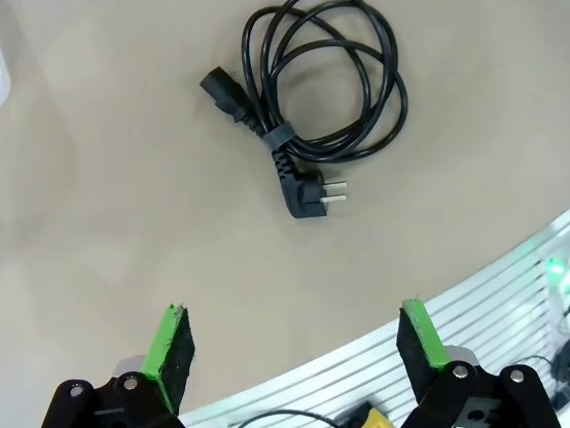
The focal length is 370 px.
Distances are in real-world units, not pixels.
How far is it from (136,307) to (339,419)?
416 mm

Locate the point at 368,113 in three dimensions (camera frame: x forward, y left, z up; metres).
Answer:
(0.283, -0.066, 0.080)

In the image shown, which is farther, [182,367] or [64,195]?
[64,195]

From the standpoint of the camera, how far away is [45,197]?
27.8 cm

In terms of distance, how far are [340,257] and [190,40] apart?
22.1 cm

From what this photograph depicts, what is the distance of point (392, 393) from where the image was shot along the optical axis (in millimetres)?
550

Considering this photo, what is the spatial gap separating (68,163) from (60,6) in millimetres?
139

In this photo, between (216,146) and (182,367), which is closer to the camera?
(182,367)

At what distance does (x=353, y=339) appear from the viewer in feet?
1.125

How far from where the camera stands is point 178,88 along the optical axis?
27.4cm

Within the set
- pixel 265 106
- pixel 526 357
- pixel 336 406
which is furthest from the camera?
pixel 526 357

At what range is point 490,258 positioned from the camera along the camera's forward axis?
1.127 ft

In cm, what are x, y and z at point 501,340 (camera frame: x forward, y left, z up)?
(55.8, -38.3, -22.4)

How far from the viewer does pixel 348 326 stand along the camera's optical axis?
0.339 meters

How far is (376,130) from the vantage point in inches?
11.81

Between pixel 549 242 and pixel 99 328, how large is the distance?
0.666 meters

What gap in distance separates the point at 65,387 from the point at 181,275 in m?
0.221

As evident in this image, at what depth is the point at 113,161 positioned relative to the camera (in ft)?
0.919

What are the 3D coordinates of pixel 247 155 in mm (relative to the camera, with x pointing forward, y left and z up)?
(292, 30, 46)

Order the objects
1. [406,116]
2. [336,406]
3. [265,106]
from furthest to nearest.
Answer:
1. [336,406]
2. [406,116]
3. [265,106]

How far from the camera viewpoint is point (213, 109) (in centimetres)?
28.2

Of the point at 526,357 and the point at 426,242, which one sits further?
the point at 526,357

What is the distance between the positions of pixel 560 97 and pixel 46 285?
0.558 m
